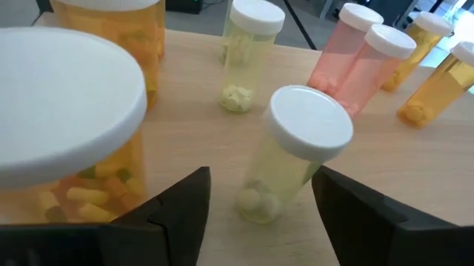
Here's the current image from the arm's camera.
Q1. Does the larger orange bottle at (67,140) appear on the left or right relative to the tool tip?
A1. Left.

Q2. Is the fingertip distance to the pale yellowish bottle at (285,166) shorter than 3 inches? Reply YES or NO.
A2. YES.

